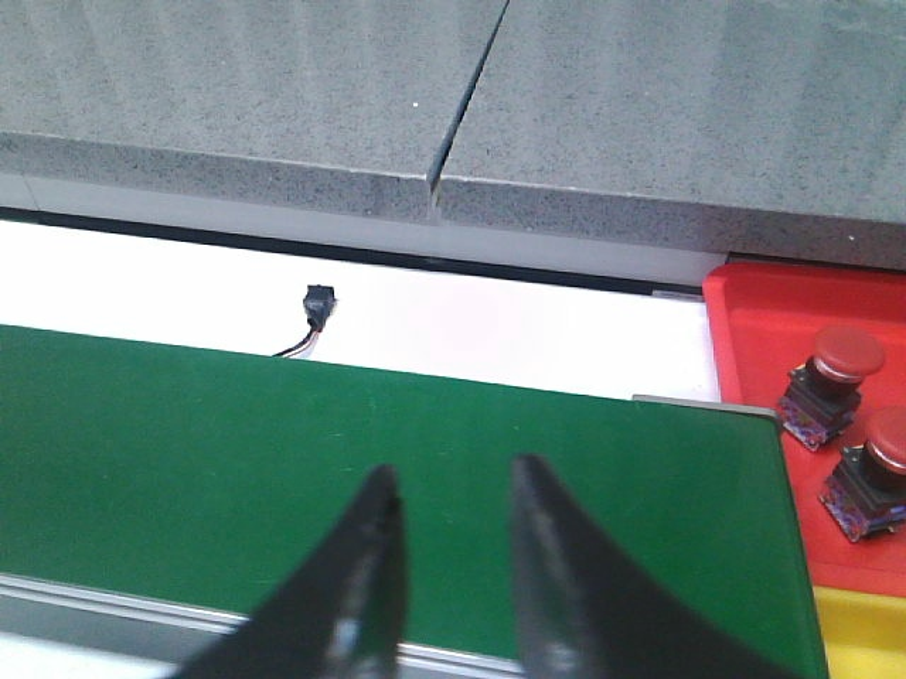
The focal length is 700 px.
Laying a cloth over one half of the frame, left or right, which half leaves the part of the yellow tray seen at column 864, row 625 covered?
=> right
Suppose a robot must pull the red button seen at column 847, row 350, not push it, so it ends up further off-centre in the image. Which side of the red button seen at column 847, row 350 should the gripper hold, left or right?
=> right
